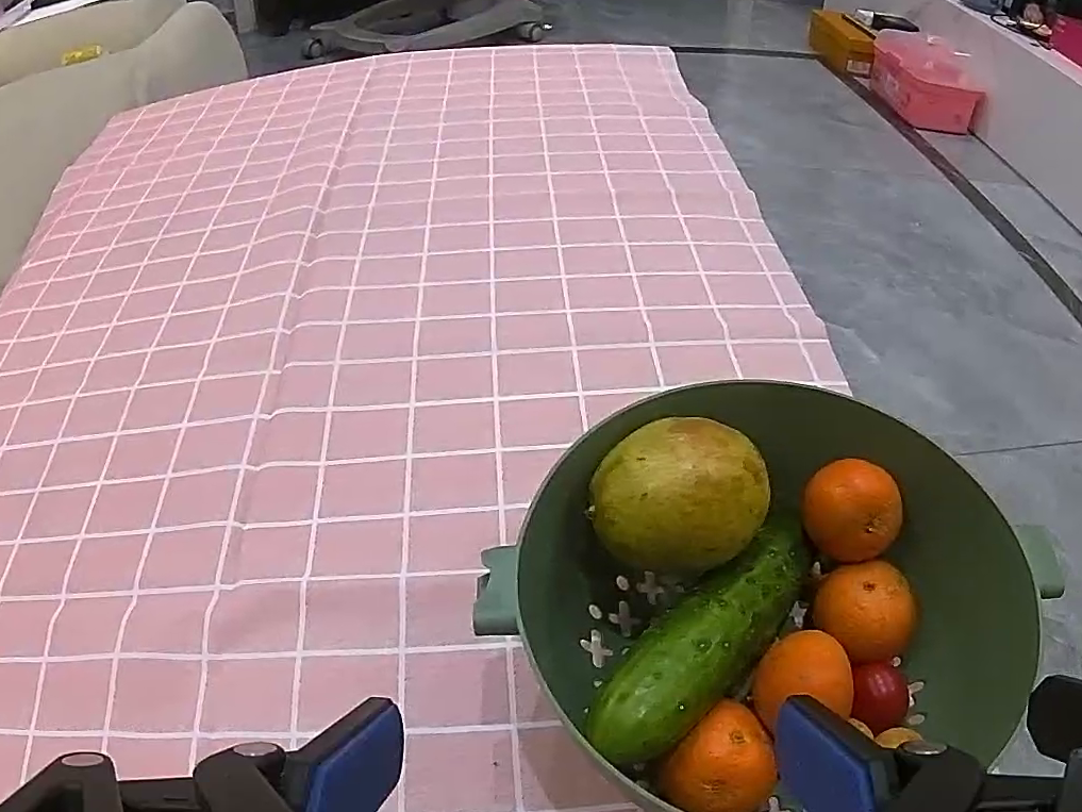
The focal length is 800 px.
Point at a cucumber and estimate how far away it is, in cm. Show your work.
Location: (696, 636)
Opposite edges: (670, 608), (741, 683)
Apparent size = sqrt((741 - 670)^2 + (683 - 608)^2) = 103 px
True size ≈ 4.0 cm
Distance from the camera = focal length * true size / apparent size = 800 * 4.0 / 103 = 31.1 cm
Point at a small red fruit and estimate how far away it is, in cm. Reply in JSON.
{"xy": [880, 692], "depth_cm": 32.0}
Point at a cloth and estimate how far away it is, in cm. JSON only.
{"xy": [264, 449], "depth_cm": 43.1}
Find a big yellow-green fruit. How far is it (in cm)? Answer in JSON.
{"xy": [679, 493], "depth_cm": 29.9}
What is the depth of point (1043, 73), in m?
1.445
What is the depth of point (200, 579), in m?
0.375
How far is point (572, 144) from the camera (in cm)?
67.2
